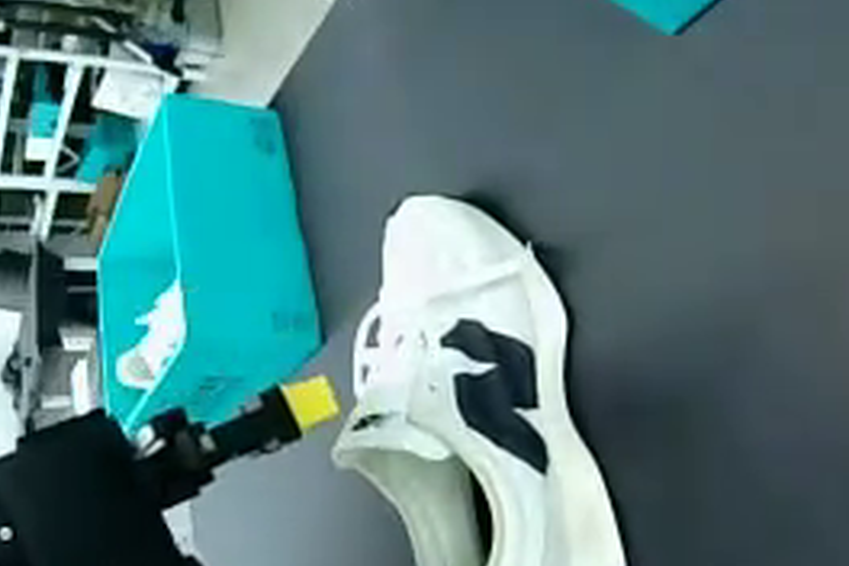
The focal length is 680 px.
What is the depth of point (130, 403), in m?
0.898
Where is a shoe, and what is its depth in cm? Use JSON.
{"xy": [464, 432], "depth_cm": 35.6}
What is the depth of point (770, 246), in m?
0.282
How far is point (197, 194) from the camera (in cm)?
64.3
